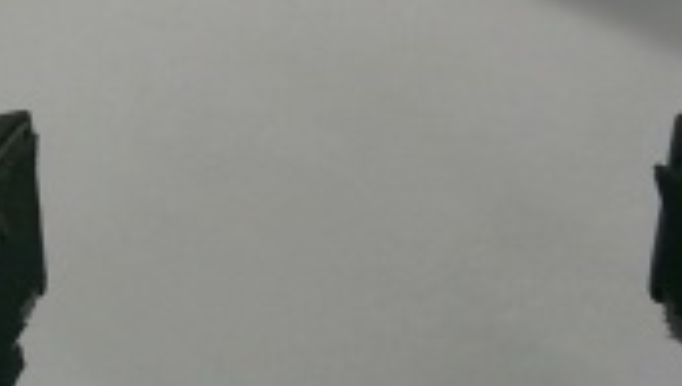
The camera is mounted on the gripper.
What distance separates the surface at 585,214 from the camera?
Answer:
Approx. 21.6 cm
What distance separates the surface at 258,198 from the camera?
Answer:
Approx. 21.7 cm
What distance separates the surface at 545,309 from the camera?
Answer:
Approx. 20.4 cm
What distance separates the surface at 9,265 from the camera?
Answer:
Approx. 8.7 cm
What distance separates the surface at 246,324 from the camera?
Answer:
Approx. 20.0 cm
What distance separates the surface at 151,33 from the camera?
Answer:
Approx. 24.7 cm
